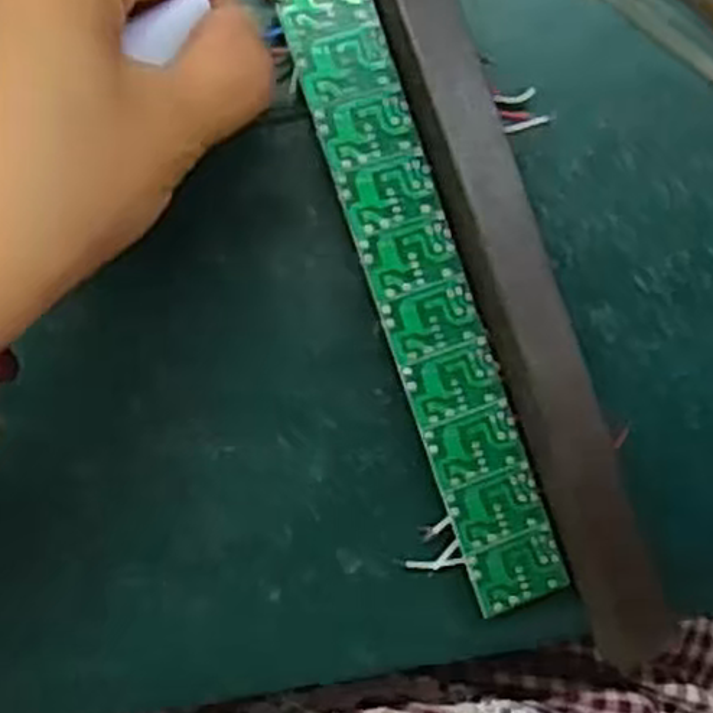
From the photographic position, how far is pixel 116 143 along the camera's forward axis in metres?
0.224

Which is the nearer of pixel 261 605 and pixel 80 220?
pixel 80 220

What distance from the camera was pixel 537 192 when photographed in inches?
12.40

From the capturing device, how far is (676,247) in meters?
0.315

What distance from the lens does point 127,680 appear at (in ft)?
1.034

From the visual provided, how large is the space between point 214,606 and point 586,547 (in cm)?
11.2

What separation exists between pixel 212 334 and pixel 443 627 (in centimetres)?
11.2

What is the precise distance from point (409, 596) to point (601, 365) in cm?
9.1

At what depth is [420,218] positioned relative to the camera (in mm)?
299

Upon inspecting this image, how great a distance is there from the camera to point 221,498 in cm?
31.6

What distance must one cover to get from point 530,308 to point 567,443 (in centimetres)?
4.1

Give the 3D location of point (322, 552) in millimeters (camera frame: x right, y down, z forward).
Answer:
(-10, 59, 315)

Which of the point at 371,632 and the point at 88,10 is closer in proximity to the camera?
the point at 88,10

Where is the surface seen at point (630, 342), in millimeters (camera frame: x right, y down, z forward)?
(83, -4, 316)

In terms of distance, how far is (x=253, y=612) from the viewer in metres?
0.316

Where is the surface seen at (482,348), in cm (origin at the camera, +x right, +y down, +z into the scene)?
(3.6, -0.2, 30.1)

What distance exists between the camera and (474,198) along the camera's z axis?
292 mm

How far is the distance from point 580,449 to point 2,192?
17.2 cm

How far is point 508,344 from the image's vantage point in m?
0.297

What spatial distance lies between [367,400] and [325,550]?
4.7 cm
